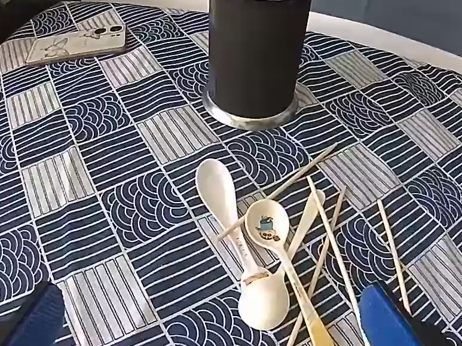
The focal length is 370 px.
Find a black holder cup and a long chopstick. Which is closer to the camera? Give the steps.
Black holder cup: pixel (259, 11), depth: about 31.1 cm
Long chopstick: pixel (325, 152), depth: about 40.0 cm
Compare the depths: 31.1 < 40.0
Closer to the camera: black holder cup
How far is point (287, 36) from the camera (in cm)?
33.7
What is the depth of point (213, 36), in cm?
36.4
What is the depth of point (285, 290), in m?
0.297
